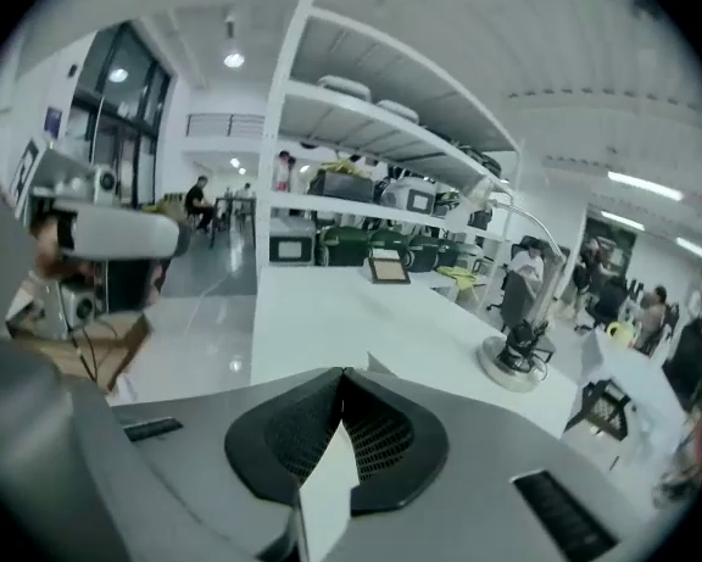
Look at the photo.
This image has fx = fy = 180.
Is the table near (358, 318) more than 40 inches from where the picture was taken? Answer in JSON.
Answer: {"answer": false}
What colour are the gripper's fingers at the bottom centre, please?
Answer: The gripper's fingers are black.
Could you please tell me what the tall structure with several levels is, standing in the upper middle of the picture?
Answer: It is a shelving unit with various items stored on its shelves.
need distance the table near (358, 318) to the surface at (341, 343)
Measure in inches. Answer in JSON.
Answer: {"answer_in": 3.9}
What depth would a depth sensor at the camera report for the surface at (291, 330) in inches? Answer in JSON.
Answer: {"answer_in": 14.2}
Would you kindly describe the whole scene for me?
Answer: This is a wide, fisheye view of a bright indoor workspace, with a dark gripper holding a pale, thin piece of material in the foreground. Beyond it are a work surface, a storage rack loaded with equipment, and a lamp-like object on a round base. Several people can be seen in the background on both sides of the room.
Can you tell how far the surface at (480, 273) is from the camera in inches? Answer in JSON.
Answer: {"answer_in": 61.8}
